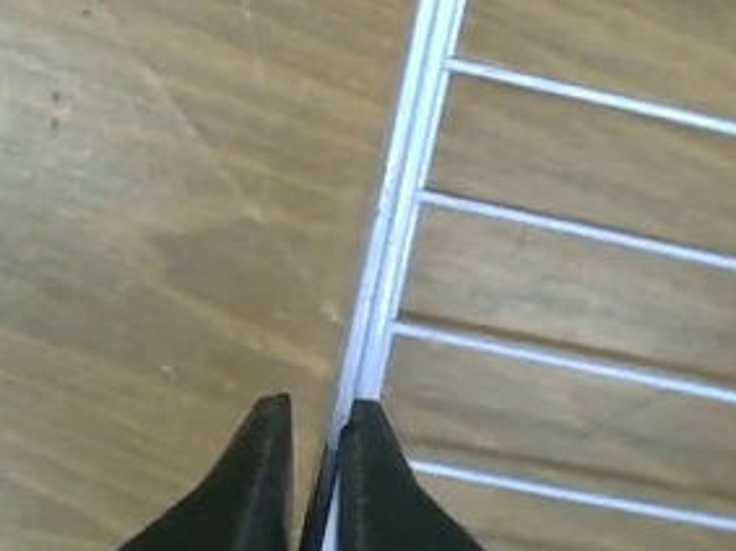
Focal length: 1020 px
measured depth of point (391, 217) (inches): 9.7
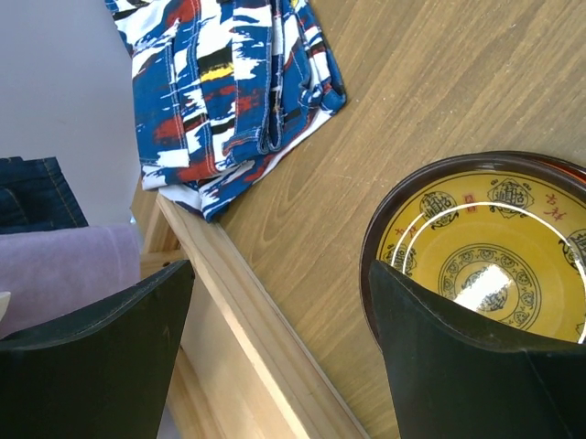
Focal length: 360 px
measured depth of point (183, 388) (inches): 19.5
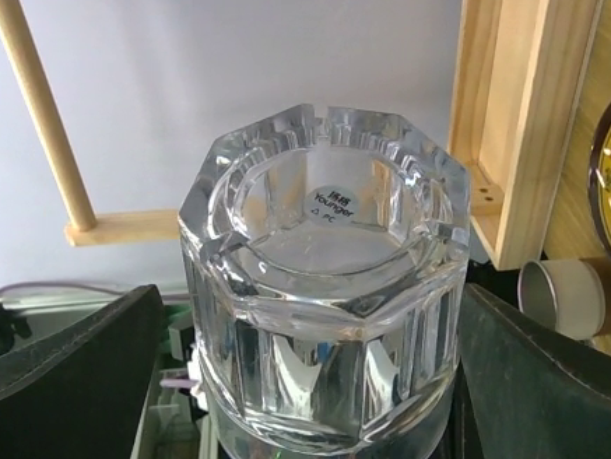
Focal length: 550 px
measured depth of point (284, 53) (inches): 30.5
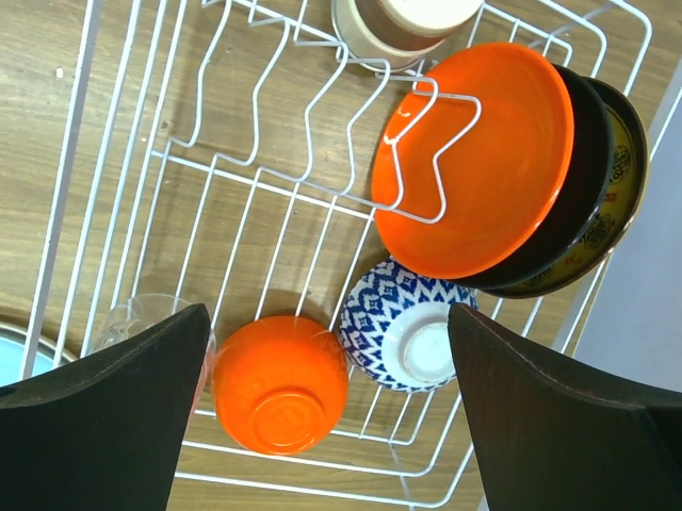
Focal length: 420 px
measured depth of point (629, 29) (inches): 13.7
